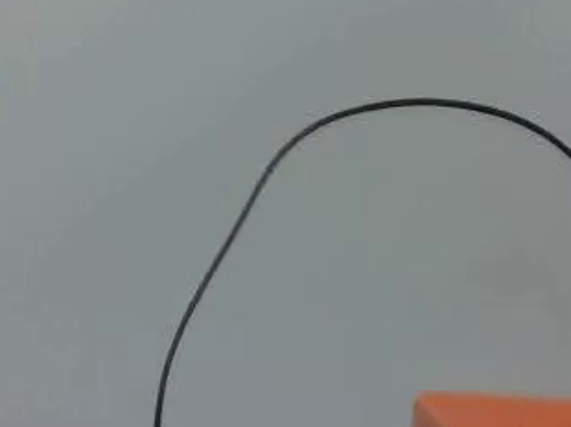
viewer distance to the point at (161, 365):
25.8 centimeters.
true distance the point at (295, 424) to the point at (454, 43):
9.5 centimeters.
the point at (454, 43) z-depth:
26.3 centimeters.
